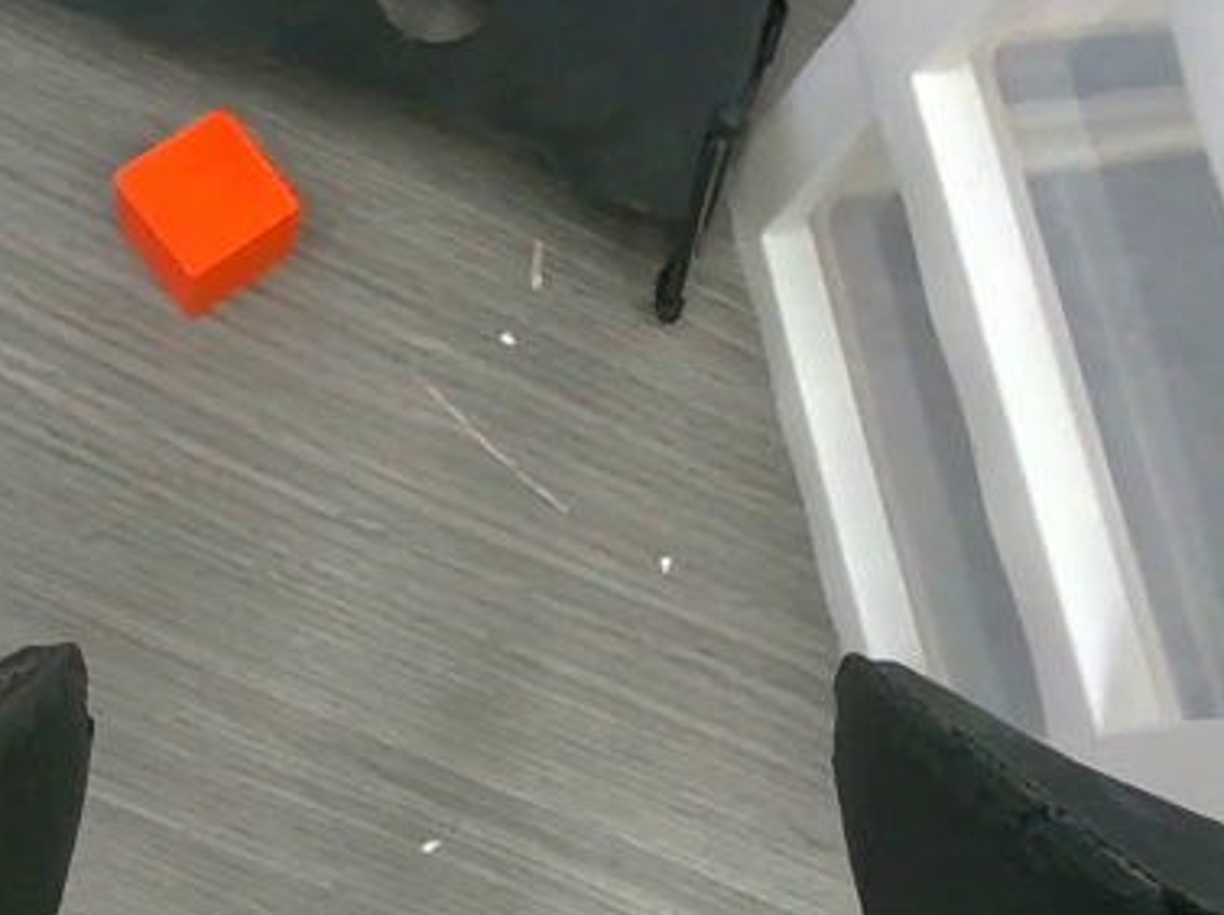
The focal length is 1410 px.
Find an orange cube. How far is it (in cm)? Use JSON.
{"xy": [209, 209], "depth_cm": 25.6}
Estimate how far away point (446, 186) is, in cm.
29.0
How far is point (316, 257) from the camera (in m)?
0.282
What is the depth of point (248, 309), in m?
0.277
